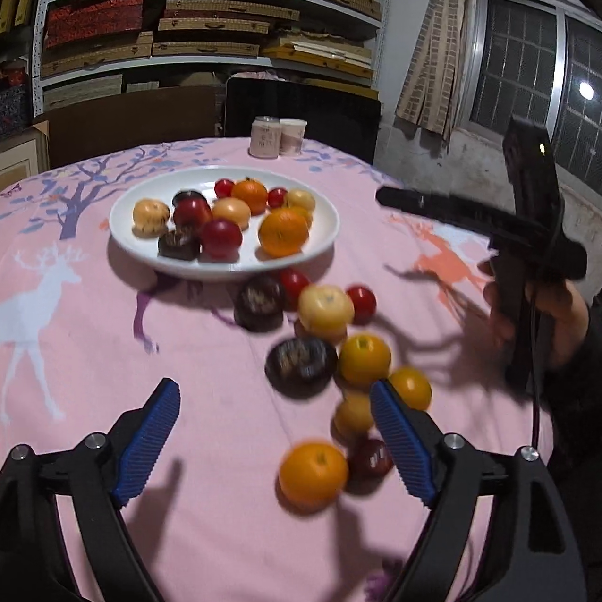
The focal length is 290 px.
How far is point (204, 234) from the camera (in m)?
0.244
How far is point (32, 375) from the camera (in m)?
0.154
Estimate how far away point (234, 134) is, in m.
1.226
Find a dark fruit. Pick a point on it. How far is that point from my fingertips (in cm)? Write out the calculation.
Where the fingertips would meet: at (273, 383), depth ≈ 13.1 cm
Dark fruit: at (301, 366), depth ≈ 18.0 cm
Ahead = object depth - fingertip depth = 18.0 - 13.1 = 4.9 cm
Right of the fingertips ≈ 1.8 cm
Down from the fingertips ≈ 0.2 cm
Straight-line distance = √(ahead² + right² + down²) = √(4.9² + 1.8² + 0.2²) = 5.2 cm
